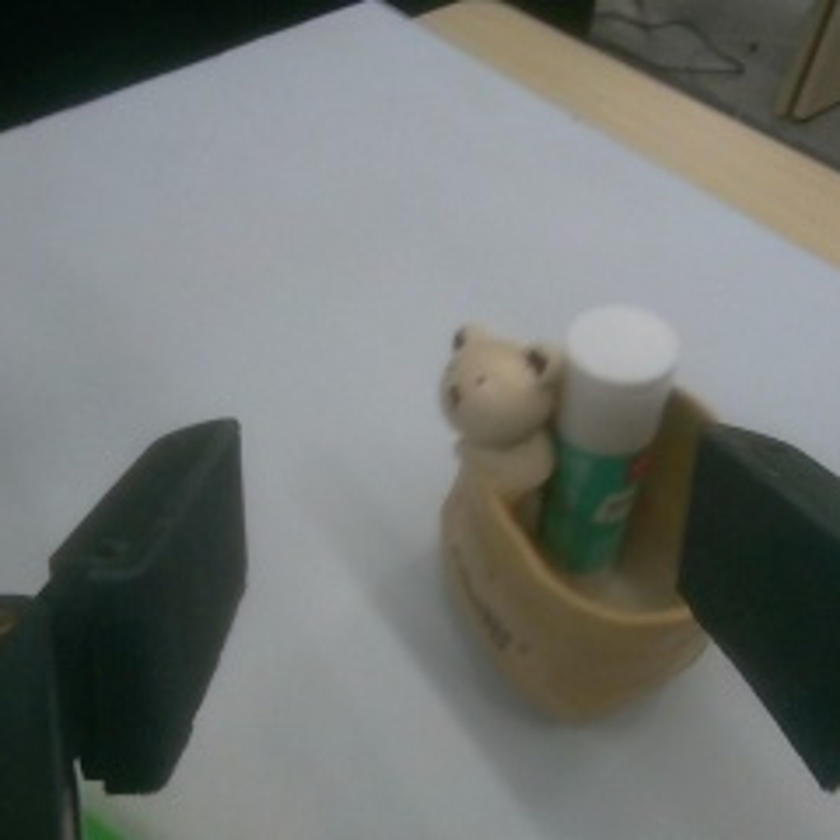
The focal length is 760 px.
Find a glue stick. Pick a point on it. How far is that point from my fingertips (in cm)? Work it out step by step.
Where the fingertips would meet: at (454, 464), depth ≈ 11.2 cm
Glue stick: at (621, 341), depth ≈ 17.0 cm
Forward = object depth - fingertip depth = 17.0 - 11.2 = 5.8 cm
Right of the fingertips ≈ 4.2 cm
Down from the fingertips ≈ -2.4 cm
Straight-line distance = √(forward² + right² + down²) = √(5.8² + 4.2² + (-2.4)²) = 7.6 cm
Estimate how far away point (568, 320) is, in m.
0.328
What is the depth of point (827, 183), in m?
0.418
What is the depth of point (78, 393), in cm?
31.1
